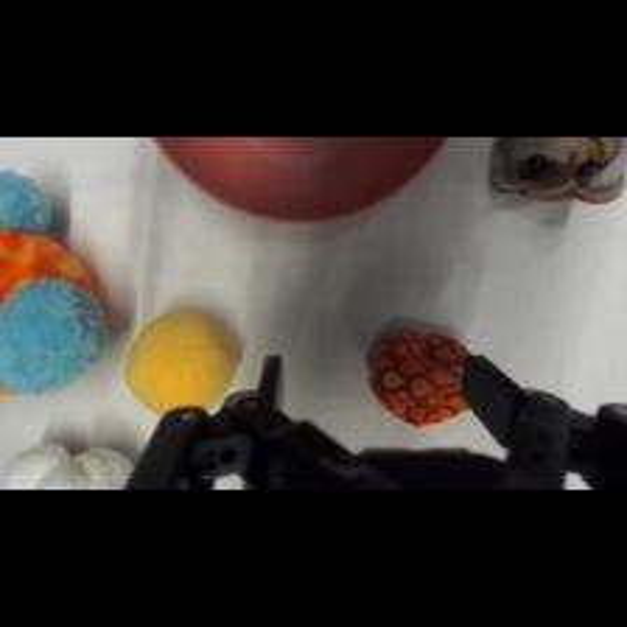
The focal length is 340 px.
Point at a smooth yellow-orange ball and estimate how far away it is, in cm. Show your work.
Position in the image: (183, 359)
Opposite edges: (148, 407), (214, 320)
Span in the image = sqrt((214 - 148)^2 + (407 - 320)^2) = 109 px
Real span ≈ 6.3 cm
Depth = focal length * real span / span in the image = 340 * 6.3 / 109 = 19.7 cm
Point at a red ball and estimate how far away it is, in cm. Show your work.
Position in the image: (418, 376)
Opposite edges: (418, 334), (418, 426)
Span in the image = 426 - 334 = 92 px
Real span ≈ 5.9 cm
Depth = focal length * real span / span in the image = 340 * 5.9 / 92 = 21.8 cm
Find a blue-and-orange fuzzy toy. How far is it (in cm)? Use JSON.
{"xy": [48, 314], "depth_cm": 17.8}
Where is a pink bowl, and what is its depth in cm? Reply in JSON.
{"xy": [298, 172], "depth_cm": 22.6}
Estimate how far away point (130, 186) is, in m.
0.229
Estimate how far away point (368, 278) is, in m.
0.243
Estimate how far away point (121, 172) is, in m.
0.228
